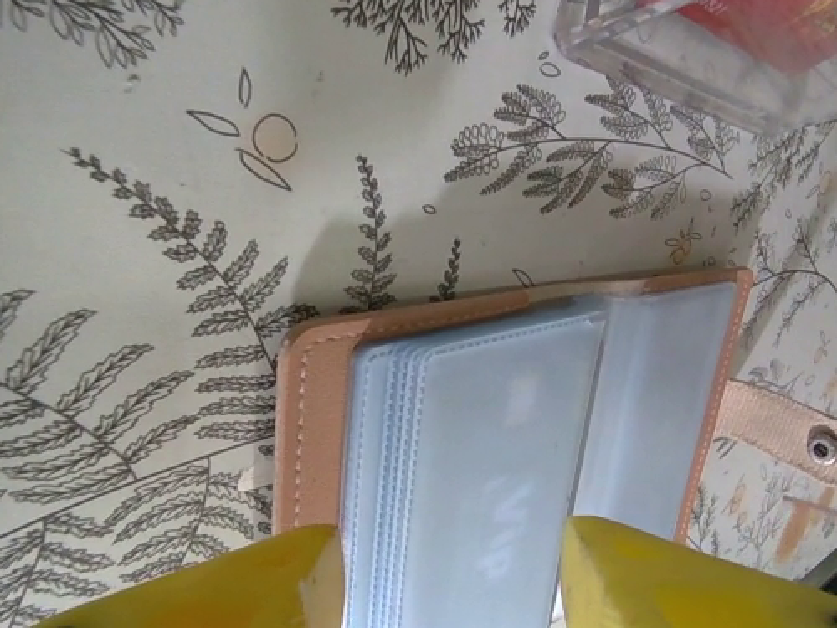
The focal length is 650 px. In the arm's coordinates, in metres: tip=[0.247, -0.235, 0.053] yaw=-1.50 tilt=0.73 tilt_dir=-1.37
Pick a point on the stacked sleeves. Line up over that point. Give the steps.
Stacked sleeves: at (469, 464)
Where the gripper would land: (332, 461)
Error right in the image ≈ 0.027 m
Error up in the image ≈ -0.011 m
Image right, in the arm's axes = (cos(yaw), sin(yaw)) = (cos(-1.50), sin(-1.50)) = (0.071, -0.997)
Image up, in the arm's axes = (-sin(yaw), cos(yaw)) = (0.997, 0.071)
Move = error right · image right + error up · image up = 0.027 · (0.071, -0.997) + (-0.011) · (0.997, 0.071) = (-0.009, -0.028) m
New position = tip + move = (0.247, -0.235) + (-0.009, -0.028) = (0.238, -0.263) m
Distance to move = √((-0.009)² + (-0.028)²) = 0.029 m
Lined up before the move (within 0.02 m)? 0.029 ≥ 0.02, so no
